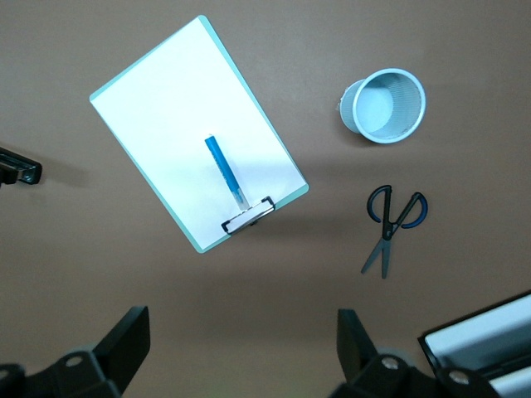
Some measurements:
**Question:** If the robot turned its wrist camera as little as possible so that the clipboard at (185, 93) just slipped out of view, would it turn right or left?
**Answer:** right

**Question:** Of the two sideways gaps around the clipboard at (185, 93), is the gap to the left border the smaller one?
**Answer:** yes

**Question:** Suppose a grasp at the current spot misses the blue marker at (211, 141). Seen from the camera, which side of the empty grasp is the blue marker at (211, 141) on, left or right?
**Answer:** left

